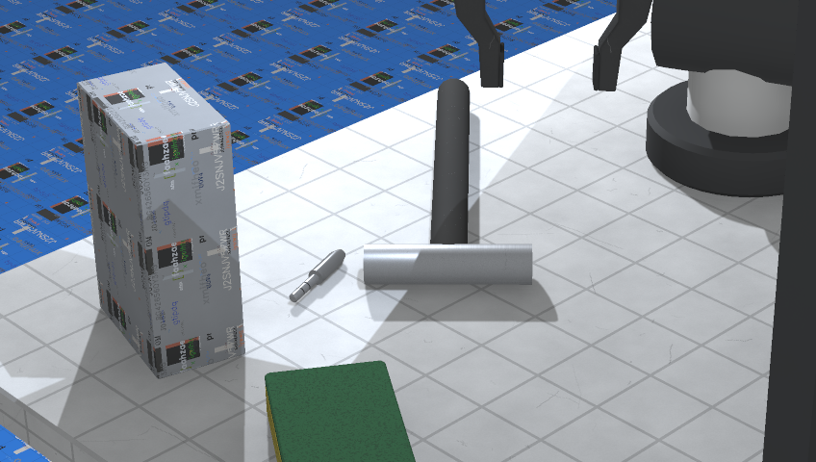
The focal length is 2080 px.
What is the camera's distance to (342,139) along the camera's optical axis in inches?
61.29

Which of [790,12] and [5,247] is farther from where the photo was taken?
[5,247]

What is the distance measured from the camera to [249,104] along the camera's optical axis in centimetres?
363.0

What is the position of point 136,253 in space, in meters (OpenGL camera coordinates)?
(-0.163, -0.014, -1.248)

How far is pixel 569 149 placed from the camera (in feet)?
5.04

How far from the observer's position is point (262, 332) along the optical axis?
4.329 feet

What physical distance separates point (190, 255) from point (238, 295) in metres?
0.05

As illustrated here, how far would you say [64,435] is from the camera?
1.23 metres

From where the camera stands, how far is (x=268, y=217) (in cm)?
145.3

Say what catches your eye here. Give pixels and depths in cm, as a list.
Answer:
- plug [319,273]: 136.5 cm

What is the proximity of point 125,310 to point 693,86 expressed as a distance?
44.9 centimetres

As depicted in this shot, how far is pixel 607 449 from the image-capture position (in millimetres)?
1200

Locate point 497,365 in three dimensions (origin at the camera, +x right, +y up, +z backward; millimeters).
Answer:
(56, -83, -1281)

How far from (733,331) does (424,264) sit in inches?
8.00

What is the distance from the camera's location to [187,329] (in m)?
1.27

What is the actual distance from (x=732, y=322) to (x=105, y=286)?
0.40 meters

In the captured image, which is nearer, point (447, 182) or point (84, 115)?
point (84, 115)

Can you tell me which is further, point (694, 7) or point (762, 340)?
point (694, 7)
